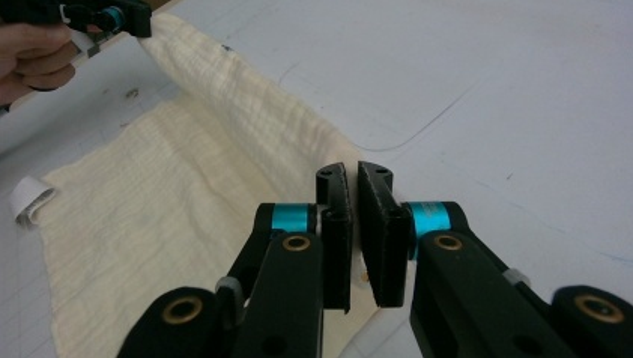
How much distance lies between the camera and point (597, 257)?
0.463ft

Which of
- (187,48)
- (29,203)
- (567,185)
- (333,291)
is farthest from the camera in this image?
(29,203)

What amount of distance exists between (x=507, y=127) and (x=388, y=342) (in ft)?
0.460

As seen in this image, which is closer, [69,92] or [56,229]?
[56,229]

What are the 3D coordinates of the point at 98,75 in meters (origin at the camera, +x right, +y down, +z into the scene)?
(-0.286, -0.135, 0.425)

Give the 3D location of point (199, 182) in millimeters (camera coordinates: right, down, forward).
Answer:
(-88, 3, 245)

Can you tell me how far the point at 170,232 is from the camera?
0.225m

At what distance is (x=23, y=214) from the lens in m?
0.293

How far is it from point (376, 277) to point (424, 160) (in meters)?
0.130

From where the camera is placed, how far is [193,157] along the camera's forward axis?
0.266 m

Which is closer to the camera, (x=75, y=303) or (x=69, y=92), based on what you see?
(x=75, y=303)

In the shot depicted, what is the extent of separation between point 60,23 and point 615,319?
0.357 meters

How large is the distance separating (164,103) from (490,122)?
29.6 centimetres

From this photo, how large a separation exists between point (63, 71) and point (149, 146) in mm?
115

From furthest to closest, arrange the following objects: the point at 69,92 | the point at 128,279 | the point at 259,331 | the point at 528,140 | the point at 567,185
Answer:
the point at 69,92 → the point at 128,279 → the point at 528,140 → the point at 567,185 → the point at 259,331

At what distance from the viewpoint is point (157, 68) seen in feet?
1.258

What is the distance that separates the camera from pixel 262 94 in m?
0.200

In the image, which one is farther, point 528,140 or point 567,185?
point 528,140

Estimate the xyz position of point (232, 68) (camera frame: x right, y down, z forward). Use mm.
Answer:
(-57, -75, 222)

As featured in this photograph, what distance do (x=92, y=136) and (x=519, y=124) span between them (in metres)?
0.381

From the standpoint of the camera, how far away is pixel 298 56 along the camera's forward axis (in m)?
0.306

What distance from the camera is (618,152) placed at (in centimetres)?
16.5

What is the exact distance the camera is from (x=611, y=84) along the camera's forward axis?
0.619 ft
